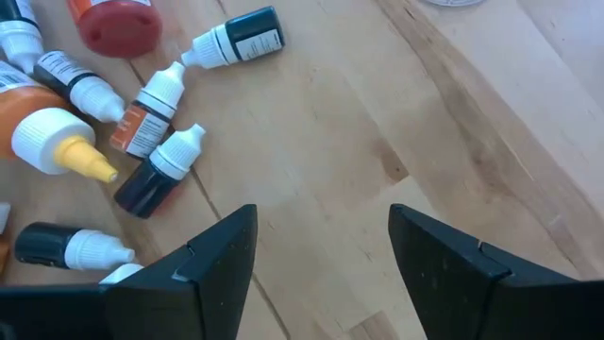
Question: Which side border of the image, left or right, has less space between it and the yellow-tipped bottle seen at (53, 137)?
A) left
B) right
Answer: A)

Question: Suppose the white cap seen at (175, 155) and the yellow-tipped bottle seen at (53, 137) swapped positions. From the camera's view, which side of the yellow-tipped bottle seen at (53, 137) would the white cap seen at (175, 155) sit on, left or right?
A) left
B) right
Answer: A)

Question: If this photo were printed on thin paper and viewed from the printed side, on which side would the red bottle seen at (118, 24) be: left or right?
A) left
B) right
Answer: A)

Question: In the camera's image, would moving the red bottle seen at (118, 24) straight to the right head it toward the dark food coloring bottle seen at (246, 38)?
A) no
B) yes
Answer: B)

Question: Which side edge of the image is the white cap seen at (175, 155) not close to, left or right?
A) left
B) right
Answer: B)

